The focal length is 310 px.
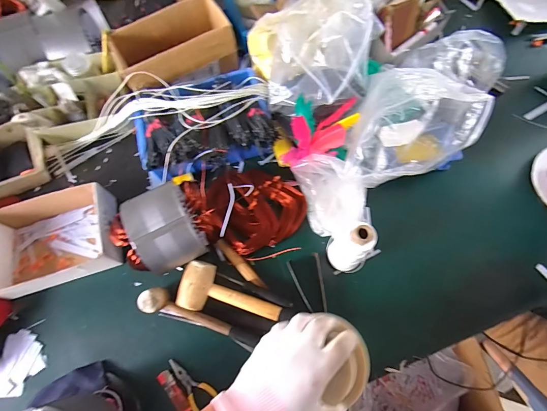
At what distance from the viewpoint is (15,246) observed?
2.273 ft

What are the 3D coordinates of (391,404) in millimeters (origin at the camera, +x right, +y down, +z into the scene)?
(366, 615, 952)

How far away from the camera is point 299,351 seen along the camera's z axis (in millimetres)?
323

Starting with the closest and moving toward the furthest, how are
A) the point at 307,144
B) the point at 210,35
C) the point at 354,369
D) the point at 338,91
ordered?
the point at 354,369 < the point at 338,91 < the point at 307,144 < the point at 210,35

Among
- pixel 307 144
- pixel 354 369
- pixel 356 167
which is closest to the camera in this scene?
pixel 354 369

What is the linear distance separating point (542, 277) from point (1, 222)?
44.90 inches

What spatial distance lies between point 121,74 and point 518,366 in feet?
4.082

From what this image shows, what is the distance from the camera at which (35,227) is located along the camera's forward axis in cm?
69.9

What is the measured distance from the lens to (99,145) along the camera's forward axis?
798 mm

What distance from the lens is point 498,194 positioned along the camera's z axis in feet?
2.279

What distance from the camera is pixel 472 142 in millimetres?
525

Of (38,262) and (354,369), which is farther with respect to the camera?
(38,262)

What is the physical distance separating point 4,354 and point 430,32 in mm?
1217

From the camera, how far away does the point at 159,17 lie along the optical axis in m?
0.770

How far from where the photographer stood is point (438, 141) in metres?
0.581

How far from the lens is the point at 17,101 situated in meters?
0.771

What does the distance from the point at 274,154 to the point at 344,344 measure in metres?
0.500

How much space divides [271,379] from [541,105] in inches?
37.52

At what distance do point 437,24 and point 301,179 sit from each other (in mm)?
584

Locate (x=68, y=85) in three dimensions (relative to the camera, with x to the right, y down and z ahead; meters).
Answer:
(-0.488, -0.285, 0.730)

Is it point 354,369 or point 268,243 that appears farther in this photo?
point 268,243

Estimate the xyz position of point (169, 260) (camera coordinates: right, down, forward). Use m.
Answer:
(-0.197, 0.105, 0.583)
